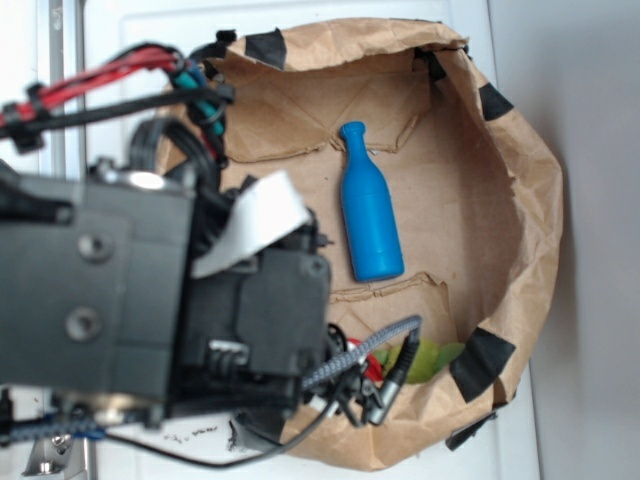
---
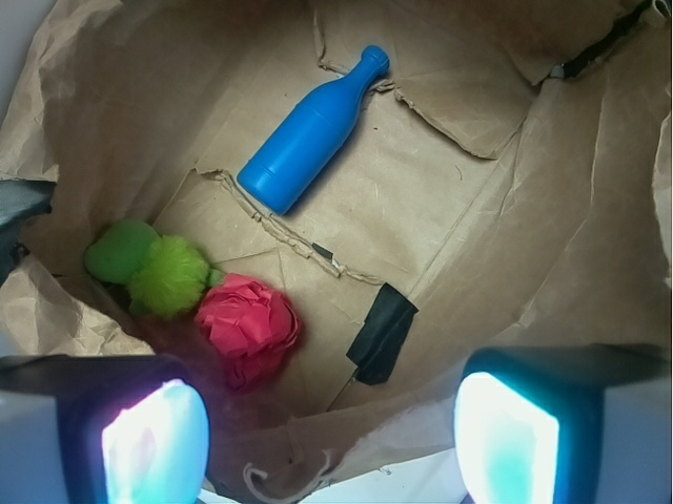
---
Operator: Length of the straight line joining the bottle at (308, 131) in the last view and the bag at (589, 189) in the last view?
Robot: 13.3 centimeters.
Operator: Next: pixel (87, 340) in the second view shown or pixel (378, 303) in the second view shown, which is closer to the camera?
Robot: Pixel (87, 340) in the second view shown.
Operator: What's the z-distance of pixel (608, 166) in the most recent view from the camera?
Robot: 12.9 centimeters.
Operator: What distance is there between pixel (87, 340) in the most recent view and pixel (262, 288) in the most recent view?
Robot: 9.3 centimeters.
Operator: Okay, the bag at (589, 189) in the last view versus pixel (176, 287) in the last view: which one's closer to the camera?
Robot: The bag at (589, 189) in the last view.
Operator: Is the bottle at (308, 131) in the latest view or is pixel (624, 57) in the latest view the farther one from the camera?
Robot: The bottle at (308, 131) in the latest view.
